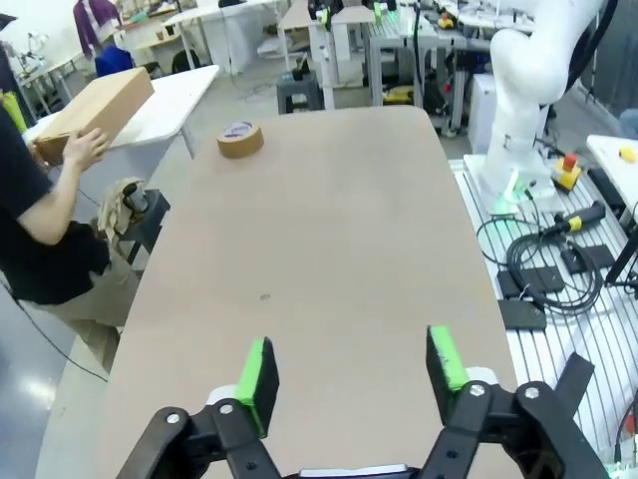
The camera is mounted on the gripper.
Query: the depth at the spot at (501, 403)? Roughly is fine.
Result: about 9 cm
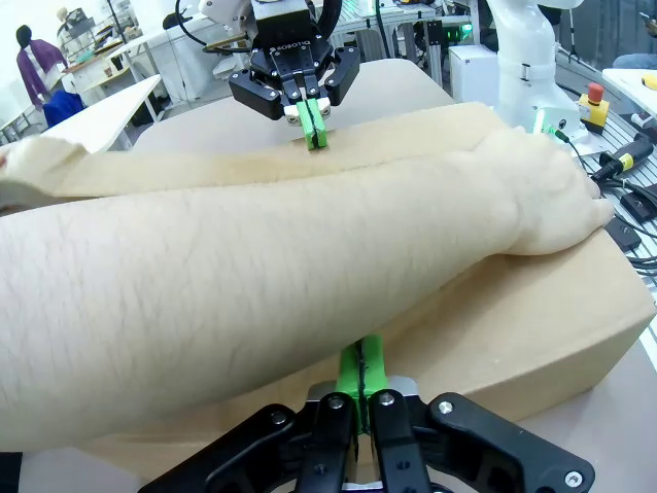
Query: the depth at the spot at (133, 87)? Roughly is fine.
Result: about 116 cm
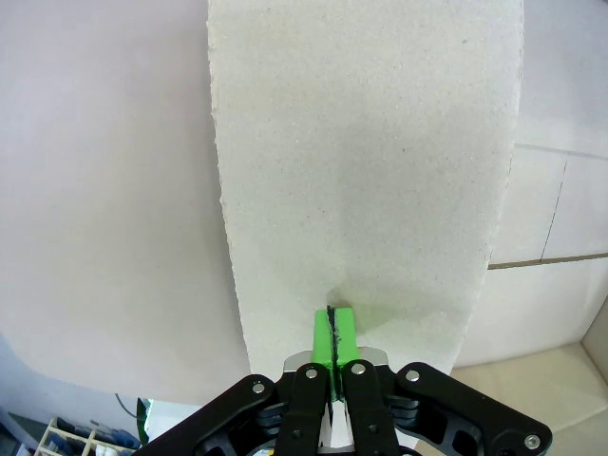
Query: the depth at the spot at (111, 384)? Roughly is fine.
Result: about 33 cm
